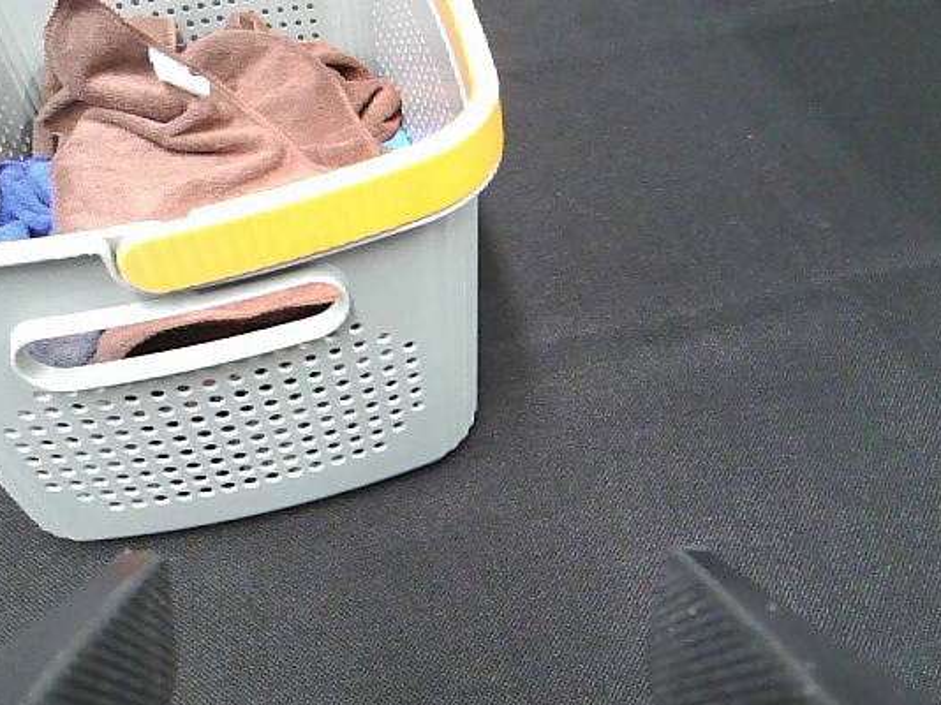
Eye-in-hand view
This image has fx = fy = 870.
| the grey laundry basket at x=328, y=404 distance from fingertips | 10 inches |
| the blue cloth at x=22, y=184 distance from fingertips | 18 inches |
| the towel at x=143, y=148 distance from fingertips | 17 inches |
